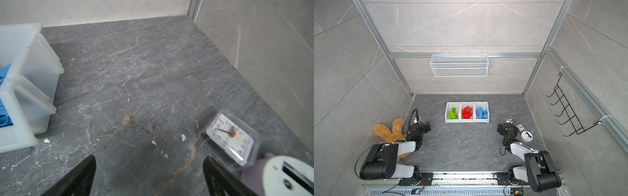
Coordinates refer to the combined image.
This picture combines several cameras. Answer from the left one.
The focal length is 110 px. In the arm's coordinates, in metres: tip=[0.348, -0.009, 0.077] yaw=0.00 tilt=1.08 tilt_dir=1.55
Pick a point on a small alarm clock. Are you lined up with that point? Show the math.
Small alarm clock: pixel (229, 137)
Where the gripper would land if lowered vertically: (148, 168)
Offset right in the image ≈ 0.112 m
Offset up in the image ≈ 0.031 m
Image right, in the arm's axes = (cos(yaw), sin(yaw)) = (cos(0.00), sin(0.00)) = (1.000, 0.000)
Image up, in the arm's axes = (-sin(yaw), cos(yaw)) = (0.000, 1.000)
Move = offset right · image right + offset up · image up = 0.112 · (1.000, 0.000) + 0.031 · (0.000, 1.000) = (0.112, 0.031) m
Target = tip + move = (0.348, -0.009) + (0.112, 0.031) = (0.460, 0.022) m
Distance to move = √(0.112² + 0.031²) = 0.116 m
Lined up (within 0.02 m)? 0.116 ≥ 0.02, so no
